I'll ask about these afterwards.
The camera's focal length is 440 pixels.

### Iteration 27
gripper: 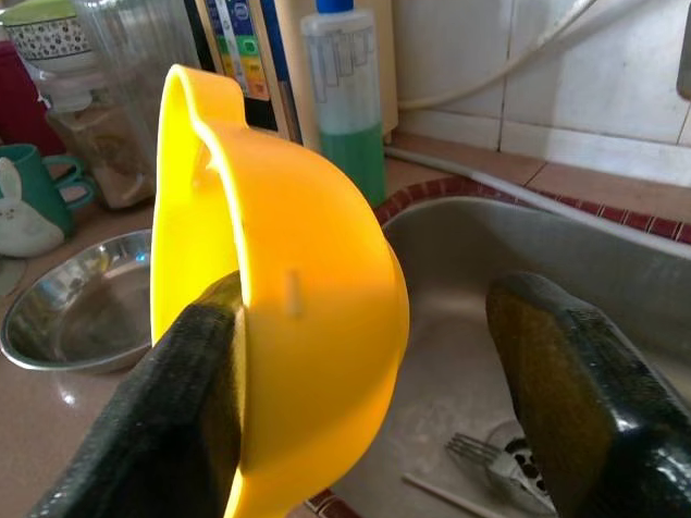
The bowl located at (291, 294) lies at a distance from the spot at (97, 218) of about 19.0 inches.

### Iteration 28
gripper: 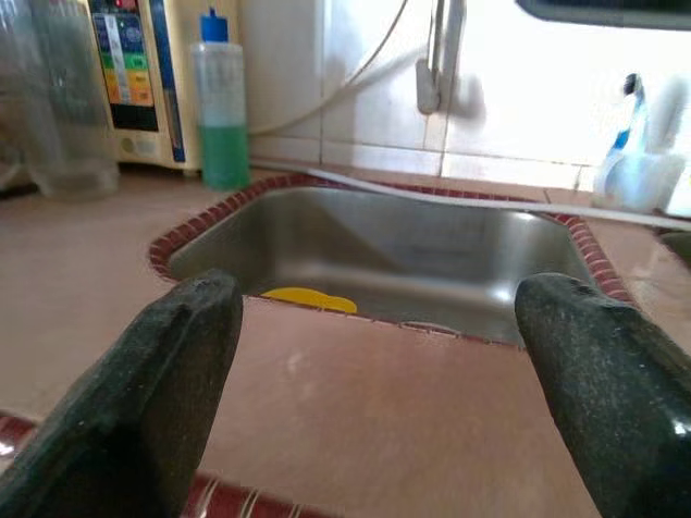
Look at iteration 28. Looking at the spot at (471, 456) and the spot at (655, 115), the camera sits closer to the spot at (471, 456).
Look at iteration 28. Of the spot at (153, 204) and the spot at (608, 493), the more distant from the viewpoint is the spot at (153, 204).
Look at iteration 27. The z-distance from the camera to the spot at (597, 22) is 14.8 inches.
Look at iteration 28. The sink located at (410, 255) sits 25.2 inches from the camera.
